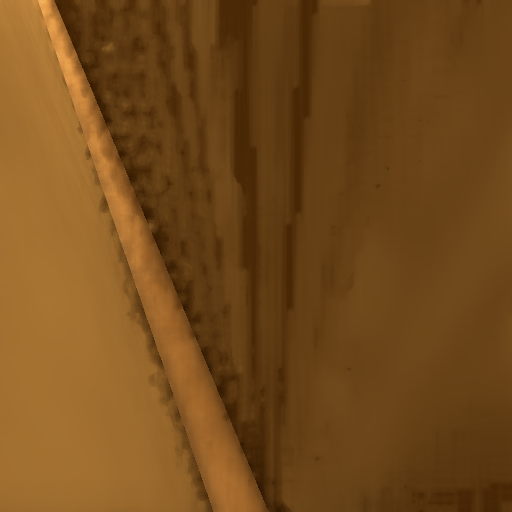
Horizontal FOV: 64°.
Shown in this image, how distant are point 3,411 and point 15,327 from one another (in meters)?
0.028

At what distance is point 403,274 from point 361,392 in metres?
0.078

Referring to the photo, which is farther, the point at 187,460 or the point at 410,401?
the point at 187,460

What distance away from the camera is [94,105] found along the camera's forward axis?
6.091 ft

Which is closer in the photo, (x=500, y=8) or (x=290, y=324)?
(x=500, y=8)

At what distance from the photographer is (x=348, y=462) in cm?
22.3

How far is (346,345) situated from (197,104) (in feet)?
0.581

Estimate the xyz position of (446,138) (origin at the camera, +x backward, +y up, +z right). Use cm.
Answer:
(-8.5, 2.5, 4.0)

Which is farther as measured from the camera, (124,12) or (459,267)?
(124,12)

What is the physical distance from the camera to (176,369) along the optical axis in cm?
101.7

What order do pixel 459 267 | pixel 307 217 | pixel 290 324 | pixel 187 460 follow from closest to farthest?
pixel 459 267, pixel 307 217, pixel 290 324, pixel 187 460

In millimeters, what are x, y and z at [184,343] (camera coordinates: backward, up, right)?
(-1063, -228, -186)

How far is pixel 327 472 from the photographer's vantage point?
273 mm

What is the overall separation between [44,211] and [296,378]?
17.6 cm

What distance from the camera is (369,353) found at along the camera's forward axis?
15.3cm

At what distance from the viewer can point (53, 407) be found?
10.8 centimetres

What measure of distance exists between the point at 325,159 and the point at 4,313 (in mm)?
102

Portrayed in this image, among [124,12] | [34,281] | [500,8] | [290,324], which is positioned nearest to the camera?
[500,8]

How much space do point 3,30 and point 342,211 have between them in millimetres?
304

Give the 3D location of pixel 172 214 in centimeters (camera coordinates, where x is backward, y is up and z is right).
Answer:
(-59.8, 6.1, -12.2)

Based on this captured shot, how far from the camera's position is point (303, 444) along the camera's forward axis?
311 millimetres

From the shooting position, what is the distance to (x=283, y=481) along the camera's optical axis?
478mm

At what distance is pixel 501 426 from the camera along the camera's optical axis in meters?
0.100
